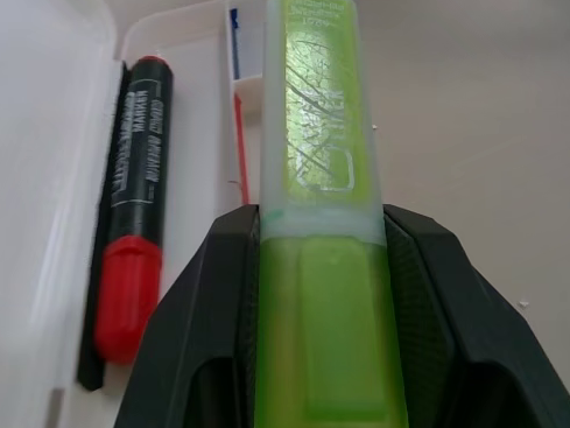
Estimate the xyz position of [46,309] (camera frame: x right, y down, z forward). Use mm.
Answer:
(-66, 27, 128)

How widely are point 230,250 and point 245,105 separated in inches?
4.57

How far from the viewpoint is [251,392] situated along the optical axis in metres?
0.072

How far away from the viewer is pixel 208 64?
21.1 cm

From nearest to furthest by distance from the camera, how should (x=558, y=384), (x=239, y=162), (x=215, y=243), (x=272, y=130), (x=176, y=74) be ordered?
(x=558, y=384) → (x=215, y=243) → (x=272, y=130) → (x=239, y=162) → (x=176, y=74)

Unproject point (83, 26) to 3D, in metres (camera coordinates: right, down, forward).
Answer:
(-0.085, -0.079, 0.188)

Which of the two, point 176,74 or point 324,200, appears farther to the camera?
point 176,74

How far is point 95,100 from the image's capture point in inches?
6.93

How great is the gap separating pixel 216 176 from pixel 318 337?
0.352 ft

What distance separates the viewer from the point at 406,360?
3.04 inches

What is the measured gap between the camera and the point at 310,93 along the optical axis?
0.114 meters

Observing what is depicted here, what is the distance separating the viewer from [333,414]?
0.074 metres

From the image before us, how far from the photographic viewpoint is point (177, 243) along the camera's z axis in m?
0.161

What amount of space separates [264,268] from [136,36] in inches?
6.97

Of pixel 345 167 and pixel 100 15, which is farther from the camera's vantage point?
pixel 100 15

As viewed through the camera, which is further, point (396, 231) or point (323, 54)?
point (323, 54)

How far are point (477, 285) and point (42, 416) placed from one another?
0.108 m

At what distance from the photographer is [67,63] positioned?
17.0 cm

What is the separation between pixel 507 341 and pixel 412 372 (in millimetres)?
17

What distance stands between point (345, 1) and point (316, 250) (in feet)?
0.281

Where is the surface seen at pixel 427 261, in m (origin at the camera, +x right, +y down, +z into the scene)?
(0.023, 0.008, 0.074)

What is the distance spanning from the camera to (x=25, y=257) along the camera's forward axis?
12.8cm

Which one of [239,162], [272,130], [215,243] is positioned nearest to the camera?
[215,243]
